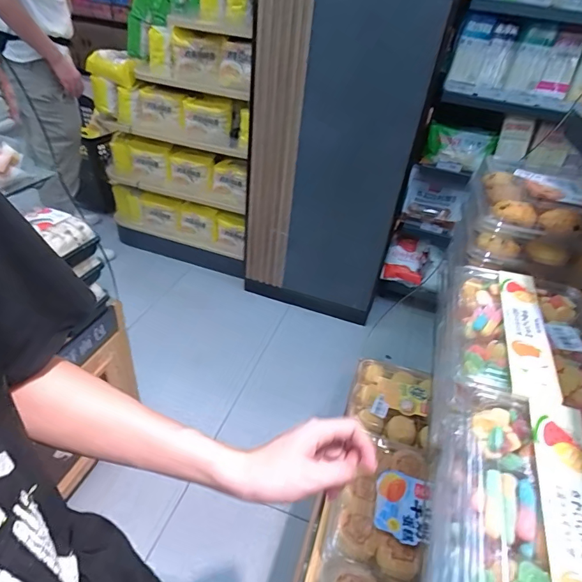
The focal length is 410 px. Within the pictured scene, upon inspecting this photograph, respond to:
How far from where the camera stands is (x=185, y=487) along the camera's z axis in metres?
1.240

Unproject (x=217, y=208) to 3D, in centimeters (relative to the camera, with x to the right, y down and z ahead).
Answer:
(-35.2, -39.4, 193.9)

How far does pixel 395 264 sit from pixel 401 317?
0.864ft

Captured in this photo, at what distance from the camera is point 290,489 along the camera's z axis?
1.053ft

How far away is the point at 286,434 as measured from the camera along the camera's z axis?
1.137 ft

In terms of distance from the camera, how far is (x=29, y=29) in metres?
1.491

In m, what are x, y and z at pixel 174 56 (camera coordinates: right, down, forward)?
(-0.463, -0.933, 1.616)

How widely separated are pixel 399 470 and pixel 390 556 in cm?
13.5

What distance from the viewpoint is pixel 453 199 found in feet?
5.717

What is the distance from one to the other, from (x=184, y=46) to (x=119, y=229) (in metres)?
1.003

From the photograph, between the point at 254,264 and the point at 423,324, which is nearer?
the point at 423,324

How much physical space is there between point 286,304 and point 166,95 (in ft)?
3.478

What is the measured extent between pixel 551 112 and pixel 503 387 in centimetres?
143.4

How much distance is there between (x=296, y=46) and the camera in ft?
4.546

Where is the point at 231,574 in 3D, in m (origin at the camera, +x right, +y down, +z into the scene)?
(-0.161, 0.763, 1.093)

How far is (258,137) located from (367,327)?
97.4cm

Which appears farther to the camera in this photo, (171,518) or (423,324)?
(423,324)

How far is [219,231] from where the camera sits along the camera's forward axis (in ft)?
6.570

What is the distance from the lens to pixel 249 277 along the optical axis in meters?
2.017

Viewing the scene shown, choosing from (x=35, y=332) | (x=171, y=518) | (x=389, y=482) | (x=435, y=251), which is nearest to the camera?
(x=35, y=332)

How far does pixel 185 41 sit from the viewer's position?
5.182 feet

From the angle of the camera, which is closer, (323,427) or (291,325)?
(323,427)

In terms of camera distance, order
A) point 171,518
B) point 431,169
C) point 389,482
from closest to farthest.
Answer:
1. point 389,482
2. point 171,518
3. point 431,169
